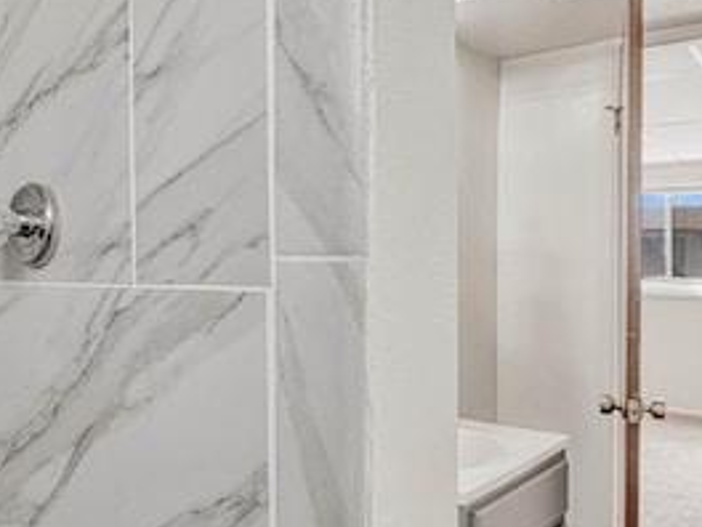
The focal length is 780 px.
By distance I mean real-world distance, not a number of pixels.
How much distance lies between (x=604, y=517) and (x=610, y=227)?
990mm

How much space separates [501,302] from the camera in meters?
3.01

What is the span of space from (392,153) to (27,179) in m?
0.41

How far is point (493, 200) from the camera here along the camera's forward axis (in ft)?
9.81

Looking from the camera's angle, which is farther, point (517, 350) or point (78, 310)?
point (517, 350)

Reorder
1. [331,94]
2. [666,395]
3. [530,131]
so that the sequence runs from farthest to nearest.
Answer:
[666,395]
[530,131]
[331,94]

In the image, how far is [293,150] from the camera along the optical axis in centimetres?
54

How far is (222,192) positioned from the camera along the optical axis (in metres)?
0.58

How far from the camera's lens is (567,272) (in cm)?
285

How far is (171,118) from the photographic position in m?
0.62

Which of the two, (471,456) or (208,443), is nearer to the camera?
(208,443)

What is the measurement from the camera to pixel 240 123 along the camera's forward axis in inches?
22.4

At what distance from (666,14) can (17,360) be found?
2361 mm

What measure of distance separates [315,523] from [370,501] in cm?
4

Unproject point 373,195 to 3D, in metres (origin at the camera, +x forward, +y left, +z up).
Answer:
(0.52, -0.01, 0.05)

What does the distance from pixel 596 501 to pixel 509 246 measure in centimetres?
93

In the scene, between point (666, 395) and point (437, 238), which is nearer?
point (437, 238)

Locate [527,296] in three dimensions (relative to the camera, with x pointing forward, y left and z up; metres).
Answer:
(2.95, -0.64, -0.11)

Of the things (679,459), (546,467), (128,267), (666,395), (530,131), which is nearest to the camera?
(128,267)

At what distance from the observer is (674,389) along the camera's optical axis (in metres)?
6.37

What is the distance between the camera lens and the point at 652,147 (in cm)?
578

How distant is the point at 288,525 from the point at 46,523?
12.6 inches

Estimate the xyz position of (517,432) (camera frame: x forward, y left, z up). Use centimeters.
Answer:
(211, -42, -43)
